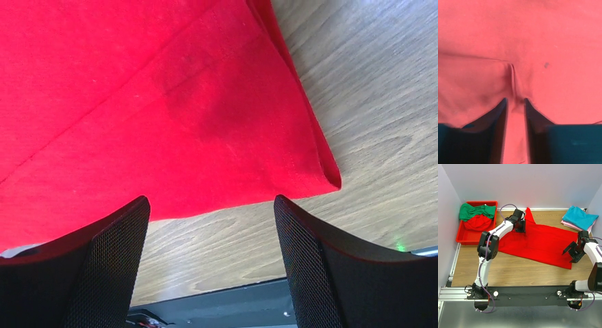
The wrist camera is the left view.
The TCP must translate sideways to align with the red t-shirt at column 136, row 96, by 4.7cm to the left.
The fingertips would draw level with the red t-shirt at column 136, row 96 after a forward move of 6.2cm.
